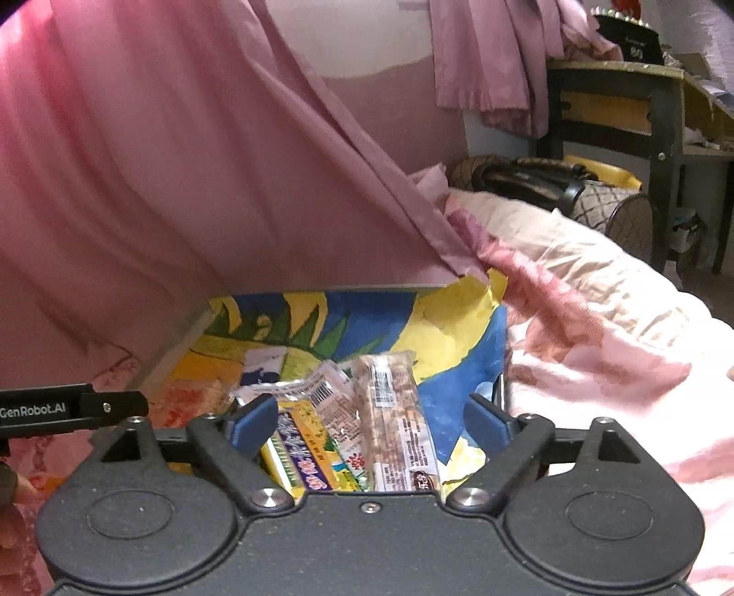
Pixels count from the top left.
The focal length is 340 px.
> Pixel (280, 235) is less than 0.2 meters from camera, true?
nope
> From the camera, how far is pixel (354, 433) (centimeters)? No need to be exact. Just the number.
23
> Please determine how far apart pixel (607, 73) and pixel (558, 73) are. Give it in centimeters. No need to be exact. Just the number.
12
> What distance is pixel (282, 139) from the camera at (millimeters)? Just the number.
375
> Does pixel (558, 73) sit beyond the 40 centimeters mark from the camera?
yep
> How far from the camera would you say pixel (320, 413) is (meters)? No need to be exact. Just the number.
0.25
